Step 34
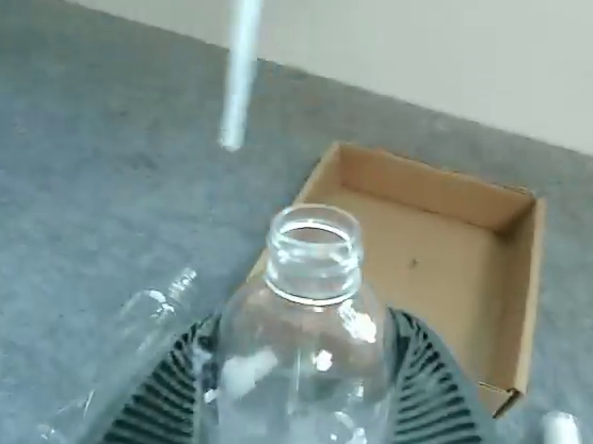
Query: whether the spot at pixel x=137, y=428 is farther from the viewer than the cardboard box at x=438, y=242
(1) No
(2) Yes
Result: (1) No
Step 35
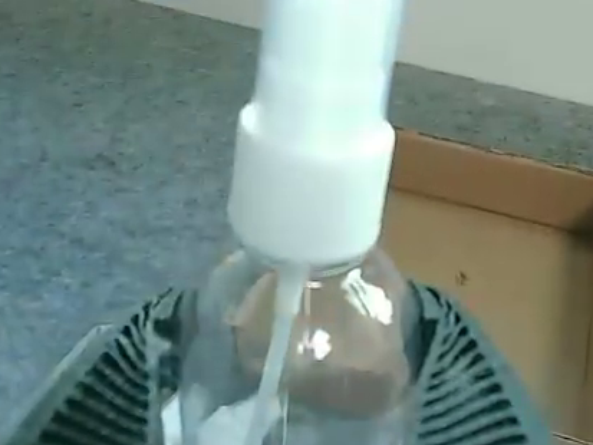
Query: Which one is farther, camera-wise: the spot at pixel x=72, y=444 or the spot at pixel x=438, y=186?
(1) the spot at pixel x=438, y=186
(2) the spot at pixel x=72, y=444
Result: (1) the spot at pixel x=438, y=186
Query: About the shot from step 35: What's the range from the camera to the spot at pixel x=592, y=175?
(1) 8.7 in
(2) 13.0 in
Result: (2) 13.0 in
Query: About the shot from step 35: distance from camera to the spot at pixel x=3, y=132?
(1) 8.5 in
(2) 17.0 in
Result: (2) 17.0 in
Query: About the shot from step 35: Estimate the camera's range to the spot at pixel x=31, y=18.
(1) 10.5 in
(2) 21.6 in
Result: (2) 21.6 in
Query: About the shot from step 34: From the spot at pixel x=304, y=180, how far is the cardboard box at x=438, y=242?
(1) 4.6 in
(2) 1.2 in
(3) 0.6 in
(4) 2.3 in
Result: (1) 4.6 in
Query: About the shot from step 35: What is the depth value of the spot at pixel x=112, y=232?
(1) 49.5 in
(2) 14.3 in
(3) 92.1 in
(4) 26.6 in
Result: (2) 14.3 in
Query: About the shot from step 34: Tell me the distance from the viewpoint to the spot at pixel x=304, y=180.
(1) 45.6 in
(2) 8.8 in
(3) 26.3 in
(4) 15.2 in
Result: (4) 15.2 in
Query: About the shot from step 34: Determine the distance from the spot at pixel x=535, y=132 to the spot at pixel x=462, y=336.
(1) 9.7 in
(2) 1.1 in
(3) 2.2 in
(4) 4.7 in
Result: (1) 9.7 in
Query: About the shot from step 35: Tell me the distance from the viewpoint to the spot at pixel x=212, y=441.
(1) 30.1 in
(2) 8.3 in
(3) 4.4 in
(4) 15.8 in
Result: (3) 4.4 in
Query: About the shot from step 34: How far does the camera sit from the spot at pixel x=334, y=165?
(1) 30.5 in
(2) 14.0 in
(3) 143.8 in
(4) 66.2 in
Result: (2) 14.0 in
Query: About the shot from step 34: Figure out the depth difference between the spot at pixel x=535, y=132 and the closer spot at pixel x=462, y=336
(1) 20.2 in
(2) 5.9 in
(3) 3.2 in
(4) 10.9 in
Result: (2) 5.9 in
